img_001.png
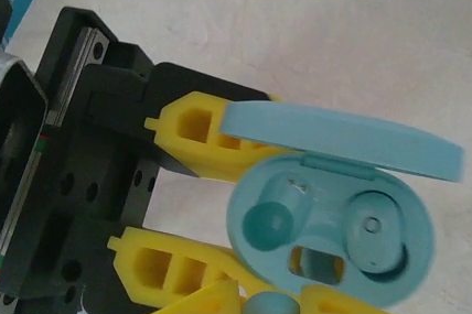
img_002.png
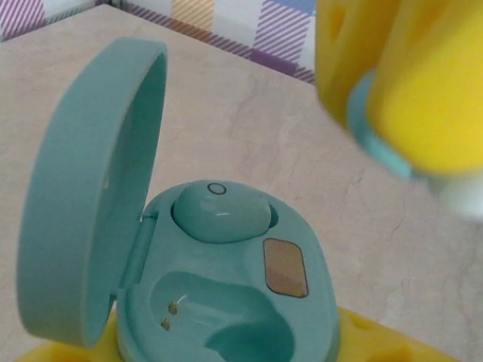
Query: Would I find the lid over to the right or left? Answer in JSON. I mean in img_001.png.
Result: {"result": "right"}
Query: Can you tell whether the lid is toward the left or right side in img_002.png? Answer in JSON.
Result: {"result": "left"}
